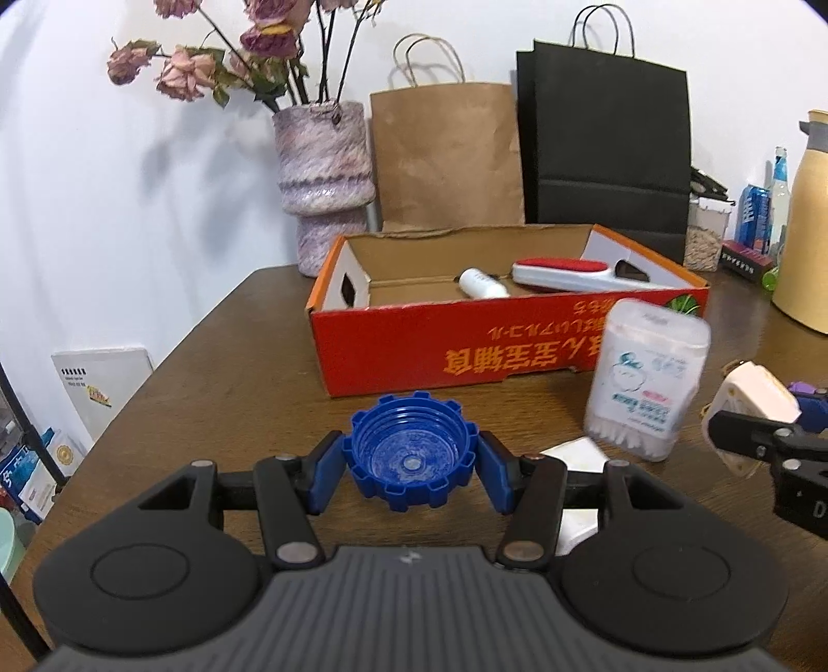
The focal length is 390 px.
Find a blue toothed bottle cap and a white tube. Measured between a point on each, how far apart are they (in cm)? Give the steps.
Blue toothed bottle cap: at (411, 455), depth ≈ 14.8 cm
White tube: at (484, 283), depth ≈ 38.8 cm
Gap across the image ≈ 13.0 cm
Depth gap = 38.8 - 14.8 = 24.0 cm
Total distance = √(gap across the image² + depth gap²) = √(13.0² + 24.0²) = 27.3 cm
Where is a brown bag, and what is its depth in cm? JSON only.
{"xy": [446, 155], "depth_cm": 48.3}
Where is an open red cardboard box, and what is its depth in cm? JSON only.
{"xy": [455, 347], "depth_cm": 26.2}
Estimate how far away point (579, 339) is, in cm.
26.7
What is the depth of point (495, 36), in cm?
44.1
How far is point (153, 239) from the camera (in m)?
0.604
